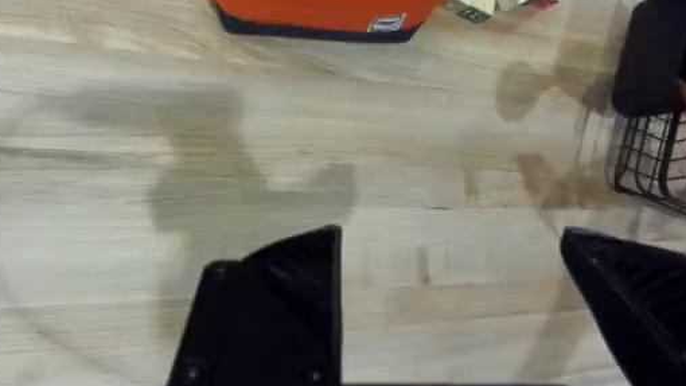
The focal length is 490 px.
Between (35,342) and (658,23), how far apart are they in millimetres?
737

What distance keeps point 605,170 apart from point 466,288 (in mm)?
268

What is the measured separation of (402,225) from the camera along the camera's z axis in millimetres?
558

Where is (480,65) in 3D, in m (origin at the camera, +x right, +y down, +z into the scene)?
(0.165, -0.152, 0.592)

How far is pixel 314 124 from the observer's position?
51.6 centimetres

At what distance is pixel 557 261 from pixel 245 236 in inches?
16.28

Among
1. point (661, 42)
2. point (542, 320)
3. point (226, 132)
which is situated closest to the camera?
point (226, 132)

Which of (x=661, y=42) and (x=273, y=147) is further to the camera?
(x=661, y=42)

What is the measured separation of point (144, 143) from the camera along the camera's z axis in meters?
0.456

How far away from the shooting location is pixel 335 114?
0.525 metres

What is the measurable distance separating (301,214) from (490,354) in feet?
1.009

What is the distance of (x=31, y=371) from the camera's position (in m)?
0.424

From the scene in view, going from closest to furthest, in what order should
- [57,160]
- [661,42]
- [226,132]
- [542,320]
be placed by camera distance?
[57,160]
[226,132]
[661,42]
[542,320]

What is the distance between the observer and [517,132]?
0.615 metres

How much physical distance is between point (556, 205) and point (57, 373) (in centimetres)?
59.3

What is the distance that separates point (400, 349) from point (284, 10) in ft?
1.256

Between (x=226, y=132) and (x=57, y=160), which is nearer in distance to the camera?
(x=57, y=160)

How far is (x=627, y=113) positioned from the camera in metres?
0.620

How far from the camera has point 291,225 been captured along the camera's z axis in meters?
0.509

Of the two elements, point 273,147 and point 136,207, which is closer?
point 136,207

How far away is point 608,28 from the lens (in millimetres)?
669

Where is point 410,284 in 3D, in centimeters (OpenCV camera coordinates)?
(7.9, 10.6, 56.5)

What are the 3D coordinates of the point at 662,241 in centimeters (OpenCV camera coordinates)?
(47.0, 7.1, 71.8)
